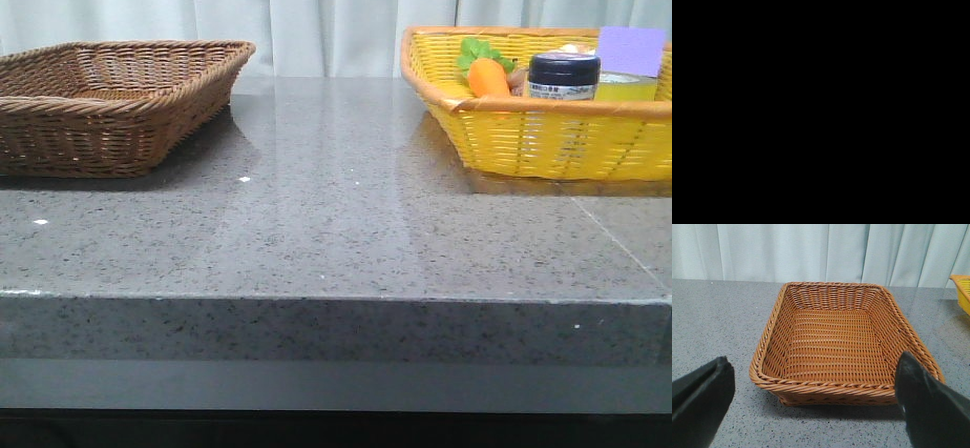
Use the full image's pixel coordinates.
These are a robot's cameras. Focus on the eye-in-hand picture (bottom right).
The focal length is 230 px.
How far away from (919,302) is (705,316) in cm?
54.8

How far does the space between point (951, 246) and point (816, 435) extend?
2.195 ft

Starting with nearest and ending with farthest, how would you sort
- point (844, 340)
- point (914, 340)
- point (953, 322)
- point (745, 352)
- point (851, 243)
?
point (914, 340)
point (745, 352)
point (844, 340)
point (953, 322)
point (851, 243)

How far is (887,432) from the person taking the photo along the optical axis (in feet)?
0.943

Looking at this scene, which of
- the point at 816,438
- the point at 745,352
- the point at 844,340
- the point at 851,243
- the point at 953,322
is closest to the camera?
the point at 816,438

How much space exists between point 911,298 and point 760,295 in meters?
0.429

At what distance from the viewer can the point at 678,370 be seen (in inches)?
14.27

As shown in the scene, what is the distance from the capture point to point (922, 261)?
721 mm

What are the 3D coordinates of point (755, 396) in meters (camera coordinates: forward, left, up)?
(0.325, 0.092, -0.101)

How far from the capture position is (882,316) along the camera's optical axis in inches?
18.48

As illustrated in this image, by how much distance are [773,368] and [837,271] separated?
0.461m

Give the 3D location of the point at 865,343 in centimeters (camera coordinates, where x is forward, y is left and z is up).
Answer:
(43.6, -8.5, -3.3)

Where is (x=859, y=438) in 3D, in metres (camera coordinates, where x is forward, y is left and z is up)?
(0.278, -0.046, -0.136)

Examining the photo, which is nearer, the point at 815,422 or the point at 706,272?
the point at 815,422

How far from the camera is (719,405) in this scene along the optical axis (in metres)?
0.087

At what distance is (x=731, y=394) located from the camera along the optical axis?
0.315 feet

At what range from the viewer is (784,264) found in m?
0.698

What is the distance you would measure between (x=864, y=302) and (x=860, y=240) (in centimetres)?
22.2

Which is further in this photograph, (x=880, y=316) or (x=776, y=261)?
(x=776, y=261)

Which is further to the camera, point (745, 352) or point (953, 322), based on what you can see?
point (953, 322)

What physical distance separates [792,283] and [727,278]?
0.283m

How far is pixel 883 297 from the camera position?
50.1 cm

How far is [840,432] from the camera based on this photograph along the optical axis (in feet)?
0.928
